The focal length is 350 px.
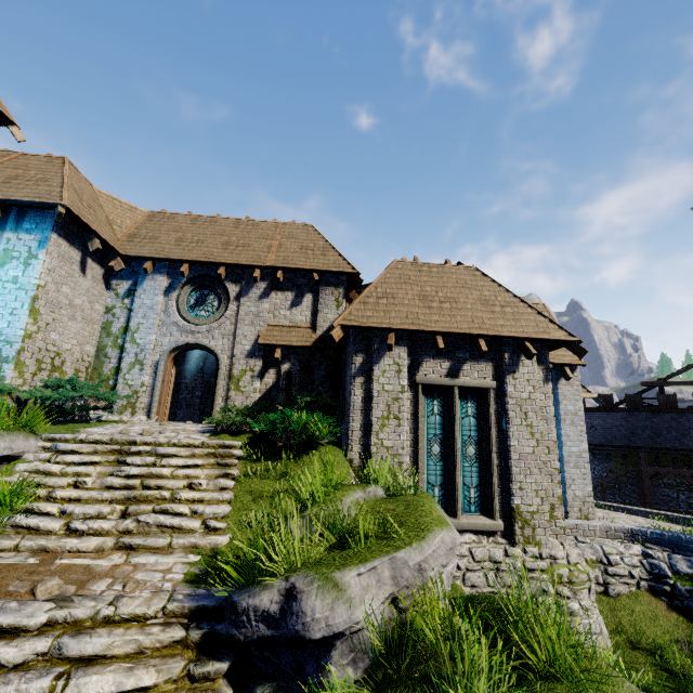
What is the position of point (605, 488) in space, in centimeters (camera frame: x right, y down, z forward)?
(2014, 1106, 2691)

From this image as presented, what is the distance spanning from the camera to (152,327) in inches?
494

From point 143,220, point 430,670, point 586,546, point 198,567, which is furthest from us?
point 143,220

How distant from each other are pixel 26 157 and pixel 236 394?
11144 mm

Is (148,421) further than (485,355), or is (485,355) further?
(148,421)

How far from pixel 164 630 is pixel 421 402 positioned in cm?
734

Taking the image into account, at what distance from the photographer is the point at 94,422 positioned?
33.6ft

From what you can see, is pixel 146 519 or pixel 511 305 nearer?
pixel 146 519

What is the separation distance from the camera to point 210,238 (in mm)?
14156

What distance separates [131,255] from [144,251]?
0.47m

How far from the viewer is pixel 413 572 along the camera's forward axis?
167 inches

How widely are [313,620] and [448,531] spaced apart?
221 cm

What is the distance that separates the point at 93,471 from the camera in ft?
24.1

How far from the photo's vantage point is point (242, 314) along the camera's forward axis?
42.4 feet

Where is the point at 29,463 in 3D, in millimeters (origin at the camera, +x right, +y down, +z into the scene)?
(-6595, 2446, 7215)

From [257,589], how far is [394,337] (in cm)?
696

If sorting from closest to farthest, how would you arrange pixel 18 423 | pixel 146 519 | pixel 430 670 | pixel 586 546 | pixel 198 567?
1. pixel 430 670
2. pixel 198 567
3. pixel 146 519
4. pixel 18 423
5. pixel 586 546

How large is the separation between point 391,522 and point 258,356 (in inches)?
347

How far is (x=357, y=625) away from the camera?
3.70 m

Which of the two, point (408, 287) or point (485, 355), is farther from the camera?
point (408, 287)

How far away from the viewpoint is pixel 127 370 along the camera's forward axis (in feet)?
39.9

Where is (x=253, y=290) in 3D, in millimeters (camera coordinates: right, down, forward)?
(-3519, -2120, 13172)

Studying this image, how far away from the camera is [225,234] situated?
14.5 meters
